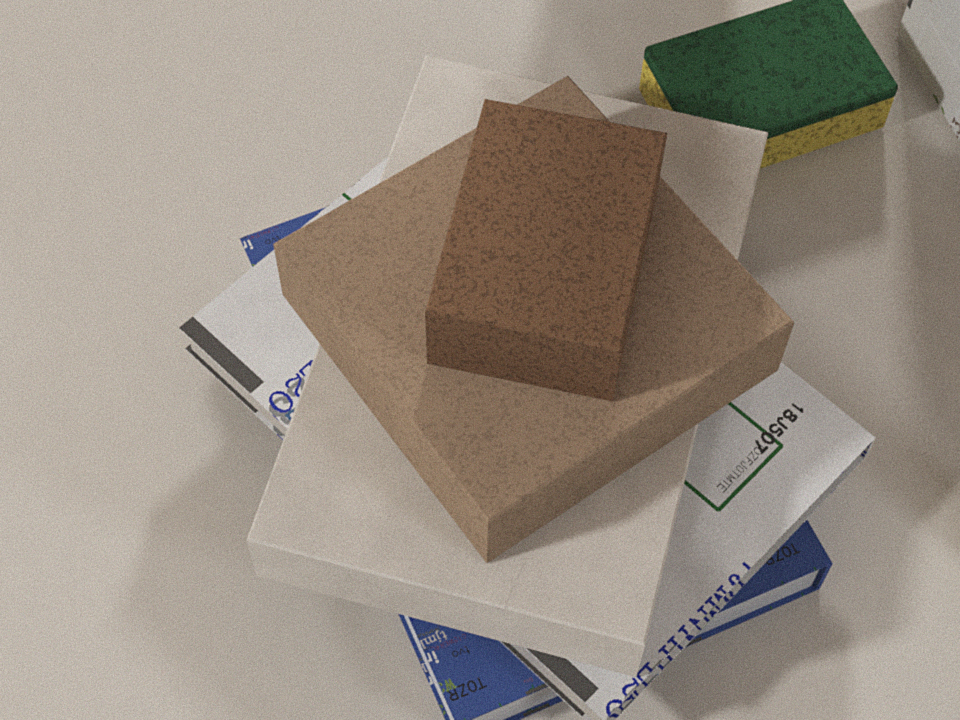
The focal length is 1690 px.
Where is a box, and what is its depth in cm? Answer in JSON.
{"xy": [545, 249], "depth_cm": 49.1}
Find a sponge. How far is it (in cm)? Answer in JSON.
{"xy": [776, 76], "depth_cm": 66.1}
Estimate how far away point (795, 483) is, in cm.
56.2
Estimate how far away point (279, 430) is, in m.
0.59
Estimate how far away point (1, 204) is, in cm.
66.1
